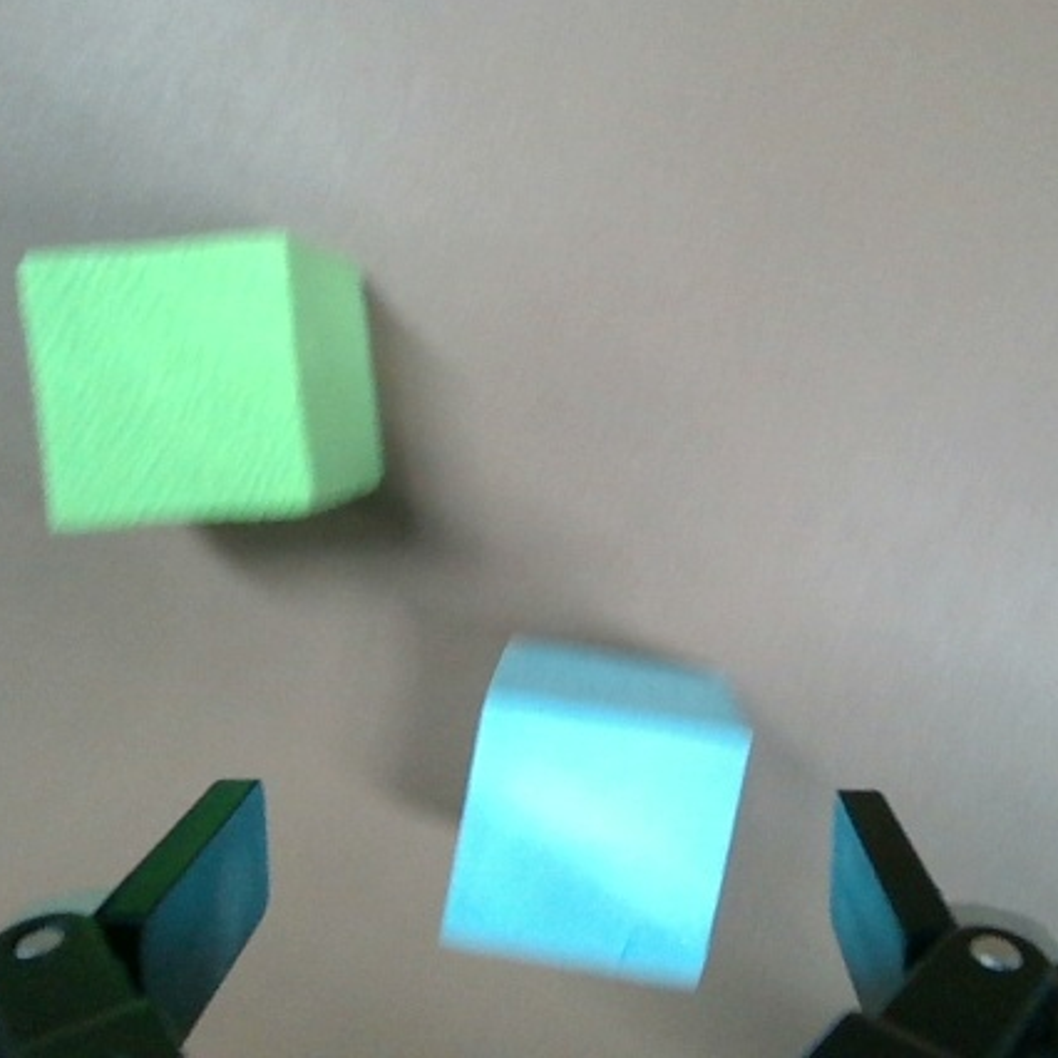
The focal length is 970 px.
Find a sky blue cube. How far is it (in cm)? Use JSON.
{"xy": [597, 810], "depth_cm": 21.6}
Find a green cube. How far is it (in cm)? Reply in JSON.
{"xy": [194, 381], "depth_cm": 21.0}
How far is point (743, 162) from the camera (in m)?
0.268
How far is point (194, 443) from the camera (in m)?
0.210
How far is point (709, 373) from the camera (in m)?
0.270
